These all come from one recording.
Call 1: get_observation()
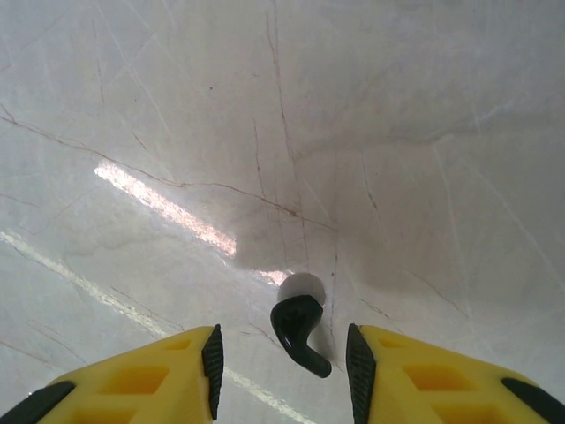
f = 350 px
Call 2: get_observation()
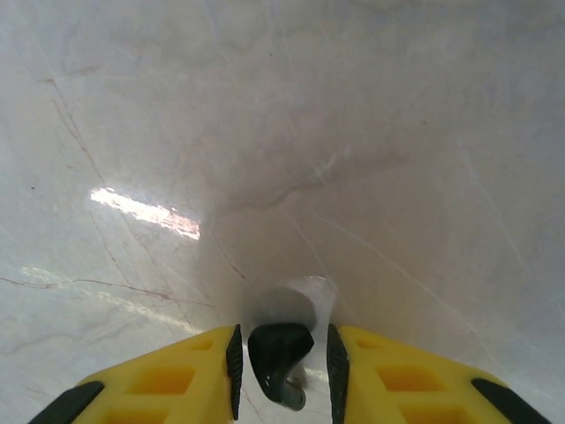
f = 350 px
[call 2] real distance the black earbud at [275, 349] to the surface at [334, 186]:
4.5 cm.
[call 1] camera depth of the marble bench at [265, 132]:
9.8 cm.
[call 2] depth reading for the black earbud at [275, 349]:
8.9 cm.
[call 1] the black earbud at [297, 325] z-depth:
10.7 cm.
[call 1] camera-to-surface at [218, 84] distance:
9.7 cm.
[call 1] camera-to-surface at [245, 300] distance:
11.8 cm.
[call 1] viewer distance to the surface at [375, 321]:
11.2 cm.
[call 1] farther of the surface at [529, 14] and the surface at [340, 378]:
The surface at [340, 378].
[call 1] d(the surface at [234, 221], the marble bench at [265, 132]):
3.0 cm.
